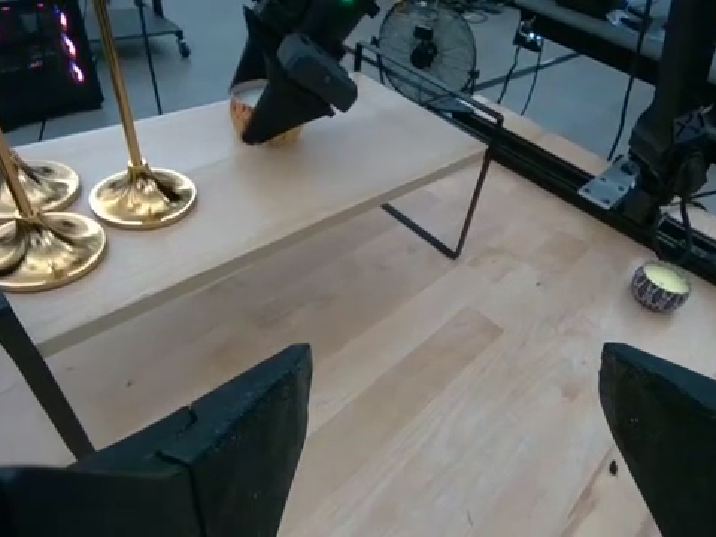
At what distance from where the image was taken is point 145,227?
0.333 meters

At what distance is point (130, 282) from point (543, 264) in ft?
1.506

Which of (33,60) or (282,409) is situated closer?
(282,409)

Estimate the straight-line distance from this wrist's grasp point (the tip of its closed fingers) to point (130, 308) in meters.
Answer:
0.237

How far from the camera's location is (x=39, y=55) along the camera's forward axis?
2125 millimetres

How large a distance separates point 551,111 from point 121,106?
9.921 ft

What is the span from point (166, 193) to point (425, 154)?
22.4 centimetres

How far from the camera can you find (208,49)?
118.10 inches

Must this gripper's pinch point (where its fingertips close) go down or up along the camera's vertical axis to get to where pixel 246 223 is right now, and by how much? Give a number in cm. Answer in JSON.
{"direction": "up", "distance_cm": 5.2}

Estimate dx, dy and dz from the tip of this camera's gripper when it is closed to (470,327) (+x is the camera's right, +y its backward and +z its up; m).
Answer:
(0.097, -0.387, -0.041)

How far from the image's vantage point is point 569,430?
0.414 m

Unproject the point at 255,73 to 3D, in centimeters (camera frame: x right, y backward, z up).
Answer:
(-9.0, -44.3, 17.4)

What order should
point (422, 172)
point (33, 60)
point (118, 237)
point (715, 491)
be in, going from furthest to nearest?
point (33, 60) → point (422, 172) → point (118, 237) → point (715, 491)

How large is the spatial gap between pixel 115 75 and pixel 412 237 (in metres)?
0.371

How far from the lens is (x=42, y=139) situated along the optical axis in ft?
7.031

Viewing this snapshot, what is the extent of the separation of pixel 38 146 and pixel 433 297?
0.372 meters

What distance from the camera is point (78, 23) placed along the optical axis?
2162 mm

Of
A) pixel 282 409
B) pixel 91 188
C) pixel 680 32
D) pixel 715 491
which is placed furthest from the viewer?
pixel 680 32

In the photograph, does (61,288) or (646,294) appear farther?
(646,294)

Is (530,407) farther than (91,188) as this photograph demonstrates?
Yes

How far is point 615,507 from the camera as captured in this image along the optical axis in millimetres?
366

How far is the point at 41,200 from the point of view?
1.089 ft

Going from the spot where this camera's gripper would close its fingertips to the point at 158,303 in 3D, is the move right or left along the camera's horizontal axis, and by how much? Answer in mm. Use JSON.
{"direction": "left", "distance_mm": 139}

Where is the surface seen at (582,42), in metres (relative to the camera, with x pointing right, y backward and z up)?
(0.461, -0.947, 0.464)

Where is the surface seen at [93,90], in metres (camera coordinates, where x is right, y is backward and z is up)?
(-1.206, -2.333, 0.818)

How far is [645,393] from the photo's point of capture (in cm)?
8.1

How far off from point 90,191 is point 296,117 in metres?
0.156
